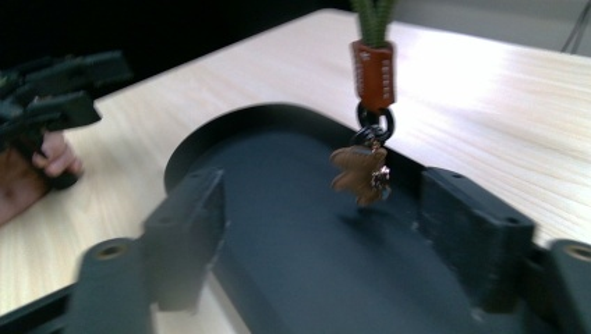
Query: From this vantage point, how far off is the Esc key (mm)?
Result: can't see any Esc key
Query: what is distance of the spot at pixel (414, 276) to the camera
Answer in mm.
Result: about 187 mm
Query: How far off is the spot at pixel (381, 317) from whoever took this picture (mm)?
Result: about 173 mm
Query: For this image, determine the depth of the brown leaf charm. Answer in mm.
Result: about 208 mm
